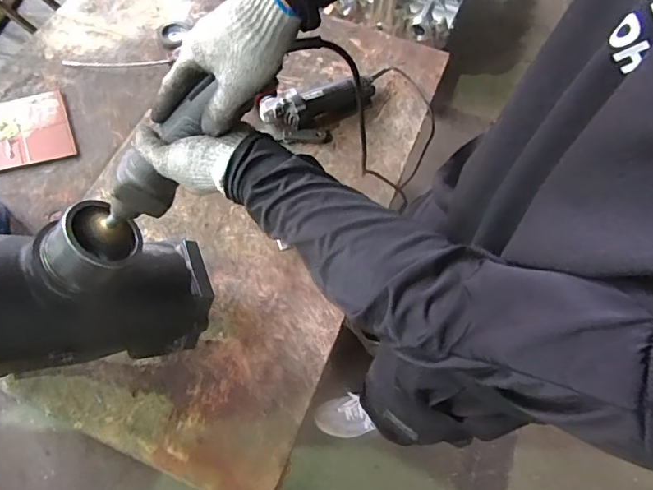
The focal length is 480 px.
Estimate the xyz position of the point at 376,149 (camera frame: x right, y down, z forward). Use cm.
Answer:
(10.9, -21.0, 105.1)

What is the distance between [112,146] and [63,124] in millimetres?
110

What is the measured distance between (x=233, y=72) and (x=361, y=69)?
32.40 inches

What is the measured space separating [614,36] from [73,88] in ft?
3.616

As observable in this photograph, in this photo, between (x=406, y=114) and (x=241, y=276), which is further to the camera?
(x=406, y=114)

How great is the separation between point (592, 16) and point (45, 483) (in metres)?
1.403

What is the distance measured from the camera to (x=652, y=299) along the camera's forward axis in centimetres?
21.0

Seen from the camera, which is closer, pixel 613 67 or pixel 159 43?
pixel 613 67

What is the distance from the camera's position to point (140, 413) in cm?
78.4

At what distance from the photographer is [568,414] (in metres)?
0.247

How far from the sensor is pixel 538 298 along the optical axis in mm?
258

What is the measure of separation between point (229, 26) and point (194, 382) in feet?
2.024

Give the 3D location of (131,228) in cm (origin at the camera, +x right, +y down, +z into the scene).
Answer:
(-24.0, -2.1, 57.3)

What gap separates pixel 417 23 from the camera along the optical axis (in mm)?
1575

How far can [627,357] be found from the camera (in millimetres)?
211

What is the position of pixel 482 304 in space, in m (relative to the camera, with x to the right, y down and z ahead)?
(0.094, 0.036, 0.292)

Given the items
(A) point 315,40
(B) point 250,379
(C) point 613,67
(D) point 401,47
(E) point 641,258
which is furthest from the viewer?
(D) point 401,47

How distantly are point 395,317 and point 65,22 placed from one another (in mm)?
1204

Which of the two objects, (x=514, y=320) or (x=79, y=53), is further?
(x=79, y=53)

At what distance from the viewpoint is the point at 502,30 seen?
1.937 metres

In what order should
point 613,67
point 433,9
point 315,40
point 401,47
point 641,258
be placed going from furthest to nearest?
point 433,9
point 401,47
point 315,40
point 613,67
point 641,258

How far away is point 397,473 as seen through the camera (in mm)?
1249

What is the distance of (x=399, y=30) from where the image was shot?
1637 mm
